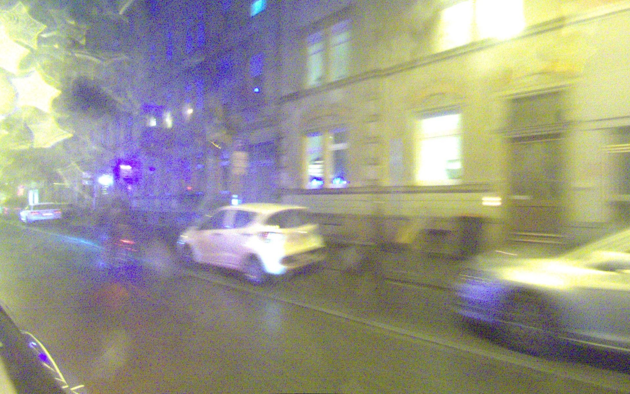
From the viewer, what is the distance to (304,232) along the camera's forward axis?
6485 mm

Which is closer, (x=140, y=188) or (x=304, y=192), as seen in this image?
(x=304, y=192)

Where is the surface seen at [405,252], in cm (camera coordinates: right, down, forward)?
(253, 146, 867)

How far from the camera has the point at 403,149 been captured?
9164 millimetres

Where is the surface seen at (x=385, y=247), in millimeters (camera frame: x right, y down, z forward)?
(2076, 1378, 9010)

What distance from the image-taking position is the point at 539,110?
9.88 metres

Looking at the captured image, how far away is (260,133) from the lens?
43.5 feet

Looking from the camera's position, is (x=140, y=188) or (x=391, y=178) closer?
(x=391, y=178)

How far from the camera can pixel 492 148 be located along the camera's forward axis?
775cm

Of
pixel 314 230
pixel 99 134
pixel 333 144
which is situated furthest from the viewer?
pixel 99 134

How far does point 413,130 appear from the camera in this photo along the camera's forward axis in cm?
899

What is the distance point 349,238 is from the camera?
10.0 metres

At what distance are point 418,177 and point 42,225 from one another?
77.0 feet

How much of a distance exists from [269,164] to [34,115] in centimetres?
4884

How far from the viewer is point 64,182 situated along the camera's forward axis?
33264 mm

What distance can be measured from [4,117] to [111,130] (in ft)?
204

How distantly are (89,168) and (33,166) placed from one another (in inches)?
1036

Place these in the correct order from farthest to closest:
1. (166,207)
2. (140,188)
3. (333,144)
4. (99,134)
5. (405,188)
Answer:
(99,134)
(140,188)
(166,207)
(333,144)
(405,188)

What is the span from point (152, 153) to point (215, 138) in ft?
22.6

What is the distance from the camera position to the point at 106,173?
84.7ft

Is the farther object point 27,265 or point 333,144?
point 333,144

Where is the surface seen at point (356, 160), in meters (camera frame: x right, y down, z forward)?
(1.43, -1.06, 10.01)

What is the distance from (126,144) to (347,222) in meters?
18.8
